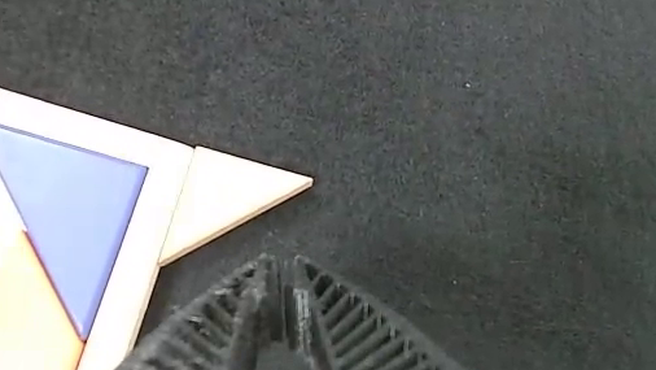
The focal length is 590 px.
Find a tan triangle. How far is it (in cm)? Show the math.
Position in the image: (228, 188)
Edge pixels: (197, 149), (238, 225)
Span in pixels = √((238 − 197)² + (225 − 149)²) = 86 px
Actual span ≈ 2.5 cm
Distance = focal length × actual span / span in pixels = 590 × 2.5 / 86 = 17.2 cm
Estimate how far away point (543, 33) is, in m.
0.210
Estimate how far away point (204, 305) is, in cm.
11.1
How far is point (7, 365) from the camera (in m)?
0.149
